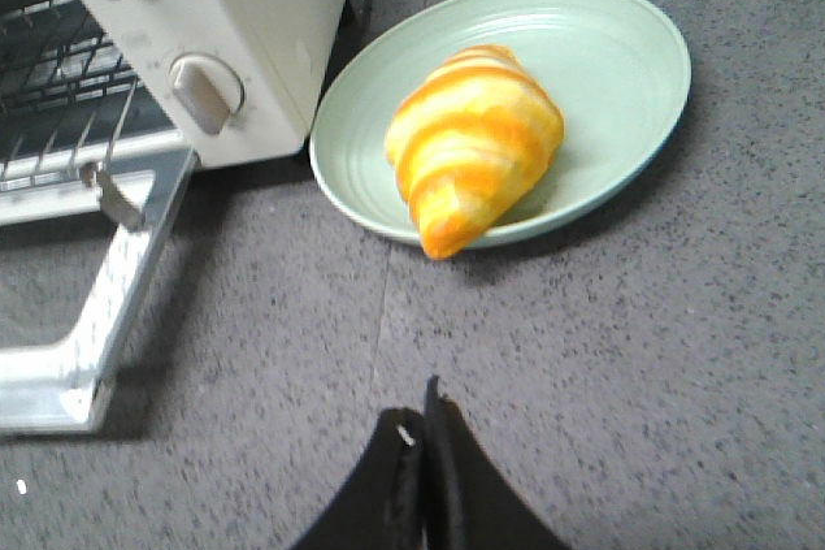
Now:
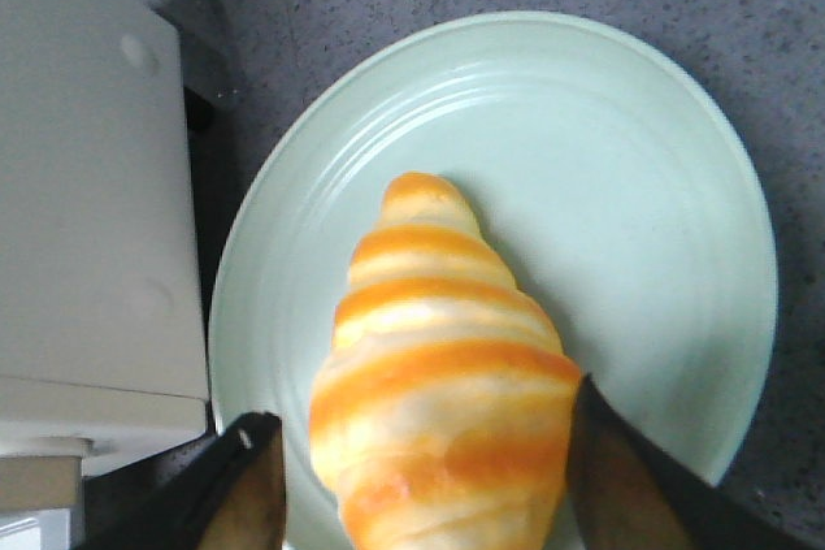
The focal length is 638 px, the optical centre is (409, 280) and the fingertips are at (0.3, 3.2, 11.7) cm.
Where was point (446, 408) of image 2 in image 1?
[491, 90]
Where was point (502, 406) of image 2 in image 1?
[521, 102]
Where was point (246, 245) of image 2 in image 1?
[366, 65]
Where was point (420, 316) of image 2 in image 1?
[488, 60]
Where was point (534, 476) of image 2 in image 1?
[524, 149]
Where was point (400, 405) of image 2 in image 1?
[466, 83]
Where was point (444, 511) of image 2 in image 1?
[471, 141]
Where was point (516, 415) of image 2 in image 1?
[526, 112]
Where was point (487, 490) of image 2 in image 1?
[498, 140]
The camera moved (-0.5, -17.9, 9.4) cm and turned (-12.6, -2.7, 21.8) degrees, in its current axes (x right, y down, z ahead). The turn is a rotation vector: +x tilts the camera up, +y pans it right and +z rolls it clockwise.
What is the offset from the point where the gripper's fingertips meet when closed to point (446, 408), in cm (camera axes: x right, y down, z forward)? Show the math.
Same point in image 1: (491, 90)
Lens distortion: small
With the camera's turn undone = (491, 90) rotated by (12.6, 2.7, -21.8) degrees = (418, -100)
Parallax in y = -100 - 408 = -508 px
Pixels from centre = -100 - 280 = -380 px
Depth = (focal length * move down - pixels from centre * move ahead) / parallax = (638 * (-17.9) - (-380) * 9.4) / (-508) = (-11420.2 - (-3572)) / (-508) = -7848.2 / (-508) = 15.4 cm
Right of the camera = (x - centre x) * depth / focal length = (446 - 409) * 15.4 / 638 = 0.9 cm
Down from the camera = (y - centre y) * depth / focal length = (408 - 280) * 15.4 / 638 = 3.1 cm
From the fingertips = (right, down, depth) - fingertips = (0.9, 3.1, 15.4) - (0.3, 3.2, 11.7) = (0.6, -0.1, 3.7) cm
Between the fingers? no
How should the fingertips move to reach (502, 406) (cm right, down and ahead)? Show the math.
Same point in image 1: (521, 102)
Lens distortion: small
With the camera's turn undone = (521, 102) rotated by (12.6, 2.7, -21.8) degrees = (454, -100)
Parallax in y = -100 - 406 = -506 px
Pixels from centre = -100 - 280 = -380 px
Depth = (focal length * move down - pixels from centre * move ahead) / parallax = (638 * (-17.9) - (-380) * 9.4) / (-506) = (-11420.2 - (-3572)) / (-506) = -7848.2 / (-506) = 15.5 cm
Right of the camera = (x - centre x) * depth / focal length = (502 - 409) * 15.5 / 638 = 2.3 cm
Down from the camera = (y - centre y) * depth / focal length = (406 - 280) * 15.5 / 638 = 3.1 cm
From the fingertips = (right, down, depth) - fingertips = (2.3, 3.1, 15.5) - (0.3, 3.2, 11.7) = (2.0, -0.1, 3.8) cm
Between the fingers? no
